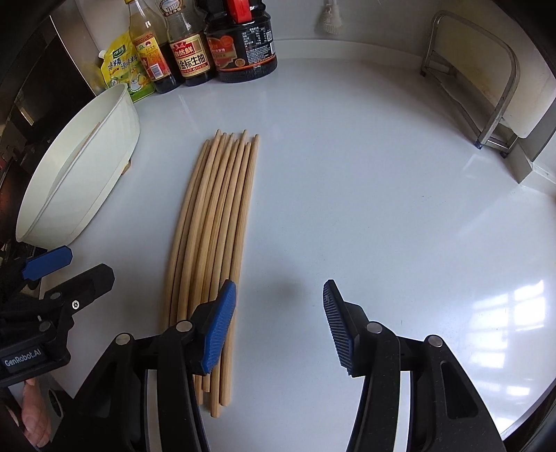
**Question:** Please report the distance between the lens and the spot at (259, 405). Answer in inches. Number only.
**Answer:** 4.5

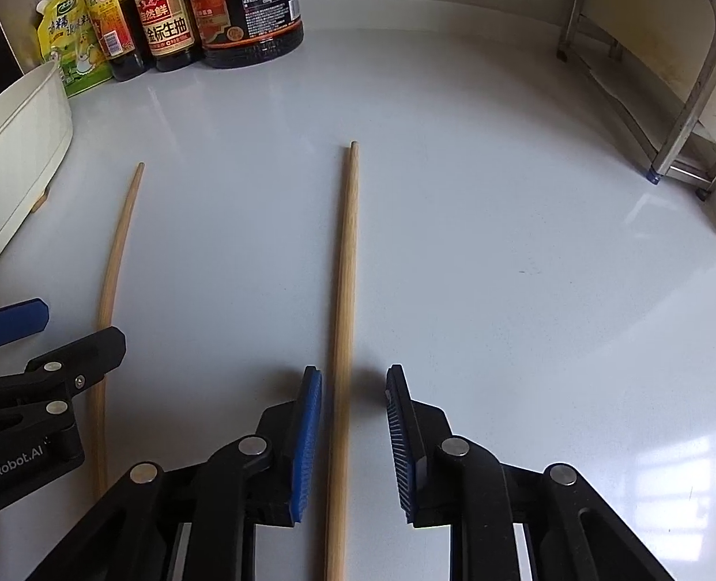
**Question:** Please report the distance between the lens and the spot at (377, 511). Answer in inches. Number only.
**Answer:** 4.2

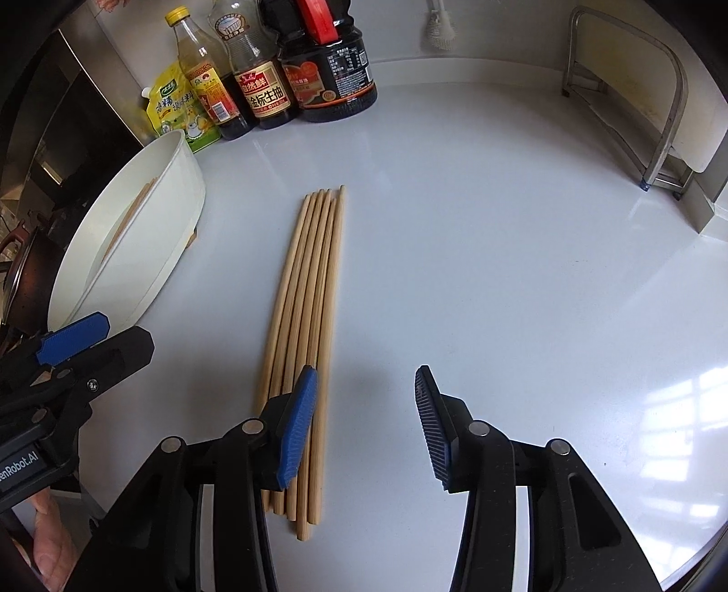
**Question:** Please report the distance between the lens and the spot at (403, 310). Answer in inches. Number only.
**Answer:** 6.5

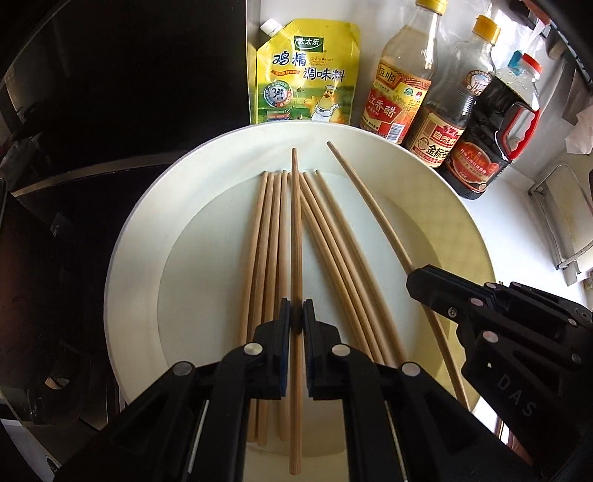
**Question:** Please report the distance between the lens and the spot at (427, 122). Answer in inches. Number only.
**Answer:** 8.7

